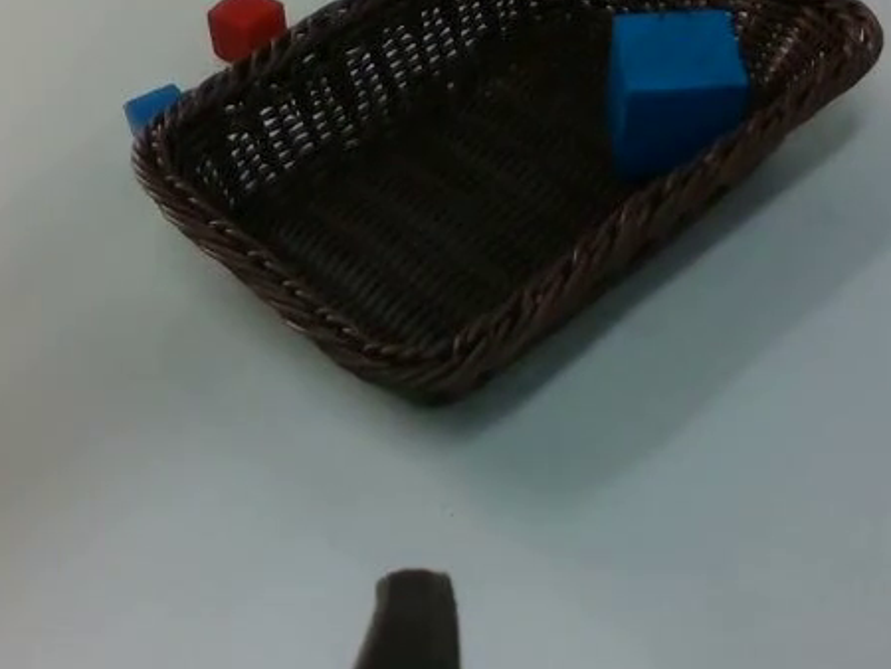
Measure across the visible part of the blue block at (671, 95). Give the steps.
Real size ≈ 5.8 cm
Opposite edges: (608, 95), (747, 95)
Apparent size = 747 − 608 = 139 px
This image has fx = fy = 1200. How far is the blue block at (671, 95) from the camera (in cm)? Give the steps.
Distance = focal length × real size ÷ apparent size = 1200 × 5.8 ÷ 139 = 50.1 cm
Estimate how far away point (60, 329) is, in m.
0.529
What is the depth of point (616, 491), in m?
0.453
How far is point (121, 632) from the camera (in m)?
0.430
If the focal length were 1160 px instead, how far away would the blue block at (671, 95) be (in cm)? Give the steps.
Distance = focal length × real size ÷ apparent size = 1160 × 5.8 ÷ 139 = 48.4 cm
